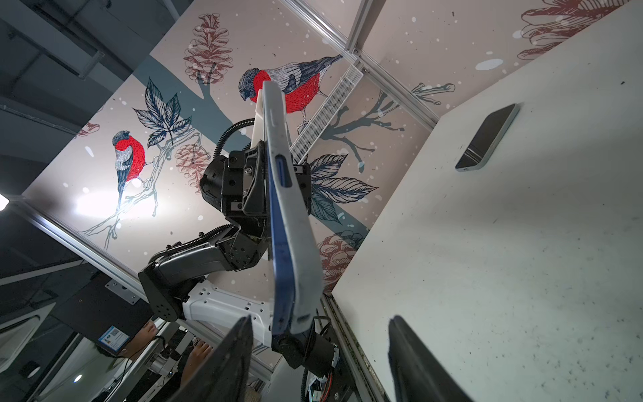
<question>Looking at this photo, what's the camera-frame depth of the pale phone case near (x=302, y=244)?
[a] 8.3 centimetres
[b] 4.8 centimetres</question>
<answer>a</answer>
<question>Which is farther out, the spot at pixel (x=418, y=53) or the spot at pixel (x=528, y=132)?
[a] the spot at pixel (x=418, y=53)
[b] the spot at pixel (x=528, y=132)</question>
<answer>a</answer>
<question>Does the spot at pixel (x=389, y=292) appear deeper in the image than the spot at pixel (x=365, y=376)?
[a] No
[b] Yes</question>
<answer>b</answer>
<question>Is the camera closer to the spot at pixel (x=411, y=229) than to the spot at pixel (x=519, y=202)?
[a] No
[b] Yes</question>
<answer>a</answer>
